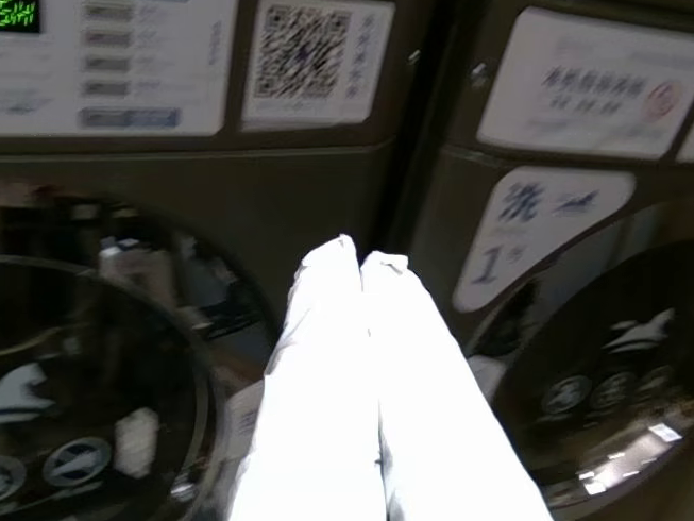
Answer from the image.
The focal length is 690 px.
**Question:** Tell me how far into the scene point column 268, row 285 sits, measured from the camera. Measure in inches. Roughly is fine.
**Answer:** ~23 inches

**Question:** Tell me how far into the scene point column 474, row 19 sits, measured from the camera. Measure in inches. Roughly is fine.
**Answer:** ~22 inches

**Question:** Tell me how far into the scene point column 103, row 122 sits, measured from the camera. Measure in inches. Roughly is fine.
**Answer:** ~17 inches

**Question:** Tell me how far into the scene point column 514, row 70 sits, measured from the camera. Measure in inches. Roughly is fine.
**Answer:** ~22 inches

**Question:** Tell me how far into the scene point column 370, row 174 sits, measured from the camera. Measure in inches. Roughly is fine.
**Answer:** ~23 inches

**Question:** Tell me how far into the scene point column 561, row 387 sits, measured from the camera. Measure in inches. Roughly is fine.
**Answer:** ~33 inches

